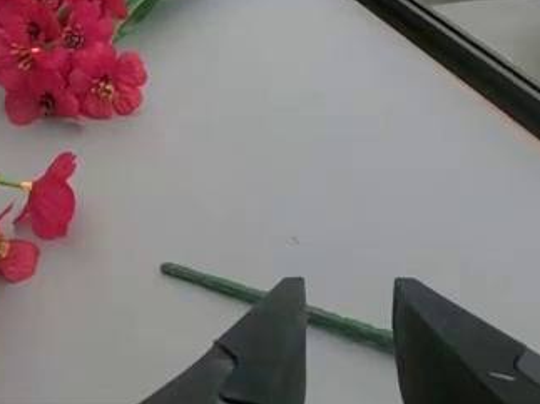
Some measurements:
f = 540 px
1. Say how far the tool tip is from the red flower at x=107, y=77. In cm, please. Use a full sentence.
The red flower at x=107, y=77 lies roughly 18.7 centimeters from the fingertips.
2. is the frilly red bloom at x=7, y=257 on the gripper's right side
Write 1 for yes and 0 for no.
0
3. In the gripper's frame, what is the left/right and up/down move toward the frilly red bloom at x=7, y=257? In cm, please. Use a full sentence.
Aligning the claw with the frilly red bloom at x=7, y=257 in the gripper's frame takes 10.9 centimeters left and 2.4 centimeters down.
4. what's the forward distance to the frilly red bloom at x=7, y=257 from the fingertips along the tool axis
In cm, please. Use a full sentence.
The fingertips would draw level with the frilly red bloom at x=7, y=257 after a forward move of 6.5 centimeters.
